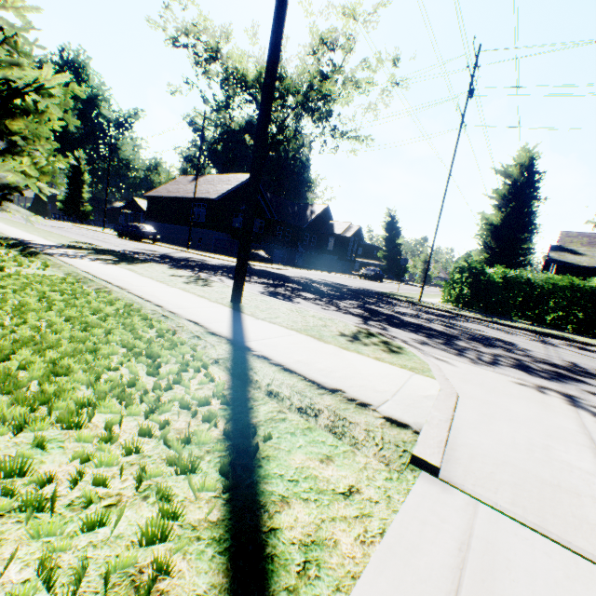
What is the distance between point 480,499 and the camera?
1.73 m

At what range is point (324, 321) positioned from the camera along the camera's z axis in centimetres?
563

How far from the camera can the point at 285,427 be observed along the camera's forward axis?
2117 mm

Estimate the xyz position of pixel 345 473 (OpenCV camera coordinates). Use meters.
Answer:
(0.28, 1.04, 1.76)

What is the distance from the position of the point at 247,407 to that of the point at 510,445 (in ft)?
6.91

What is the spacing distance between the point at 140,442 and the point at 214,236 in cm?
3475

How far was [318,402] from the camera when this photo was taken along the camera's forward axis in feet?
7.84

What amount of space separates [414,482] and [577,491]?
45.3 inches

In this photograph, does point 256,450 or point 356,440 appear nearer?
point 256,450

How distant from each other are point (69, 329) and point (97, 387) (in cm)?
144

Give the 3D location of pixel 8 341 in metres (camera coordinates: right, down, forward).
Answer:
(-2.44, 0.37, 2.52)

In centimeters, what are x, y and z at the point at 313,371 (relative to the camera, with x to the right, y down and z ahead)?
(16, 74, 303)

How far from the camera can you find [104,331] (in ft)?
10.7

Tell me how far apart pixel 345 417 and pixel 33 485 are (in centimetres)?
178

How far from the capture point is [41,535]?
111cm

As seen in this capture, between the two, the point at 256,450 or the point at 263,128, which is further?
the point at 263,128

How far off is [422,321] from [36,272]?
9.34 m

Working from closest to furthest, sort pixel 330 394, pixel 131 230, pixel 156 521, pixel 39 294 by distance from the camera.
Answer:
pixel 156 521 < pixel 330 394 < pixel 39 294 < pixel 131 230

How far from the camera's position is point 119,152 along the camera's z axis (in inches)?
3095

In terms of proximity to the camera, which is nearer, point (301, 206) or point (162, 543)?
point (162, 543)

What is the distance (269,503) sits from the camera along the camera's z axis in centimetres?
146

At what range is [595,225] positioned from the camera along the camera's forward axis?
59031 mm

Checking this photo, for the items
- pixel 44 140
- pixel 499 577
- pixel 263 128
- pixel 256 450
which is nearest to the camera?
pixel 499 577
